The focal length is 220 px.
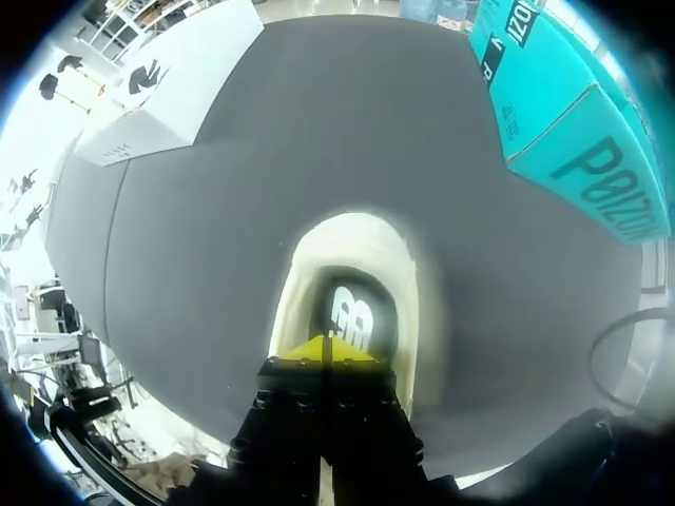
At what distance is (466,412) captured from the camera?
159 mm

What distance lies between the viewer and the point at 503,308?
16.3 centimetres

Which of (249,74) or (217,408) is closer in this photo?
(217,408)

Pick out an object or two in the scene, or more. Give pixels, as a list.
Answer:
- dark insole [353,315]

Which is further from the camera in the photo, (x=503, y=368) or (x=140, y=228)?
(x=140, y=228)

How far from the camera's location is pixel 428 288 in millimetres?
176

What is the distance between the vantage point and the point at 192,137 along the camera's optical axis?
22.0 centimetres

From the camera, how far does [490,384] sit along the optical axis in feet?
0.517

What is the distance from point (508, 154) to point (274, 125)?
0.253 meters

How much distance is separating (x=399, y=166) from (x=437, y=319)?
0.142m

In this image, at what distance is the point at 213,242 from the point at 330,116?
0.587 ft

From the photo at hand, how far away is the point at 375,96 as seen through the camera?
194mm

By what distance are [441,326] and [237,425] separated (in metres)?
0.254

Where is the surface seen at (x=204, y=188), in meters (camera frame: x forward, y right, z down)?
(0.216, -0.143, -0.076)

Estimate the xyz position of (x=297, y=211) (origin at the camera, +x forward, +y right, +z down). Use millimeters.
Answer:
(197, -29, -40)

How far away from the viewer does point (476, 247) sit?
17.1 cm

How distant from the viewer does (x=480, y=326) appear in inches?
6.52

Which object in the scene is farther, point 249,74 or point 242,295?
point 249,74
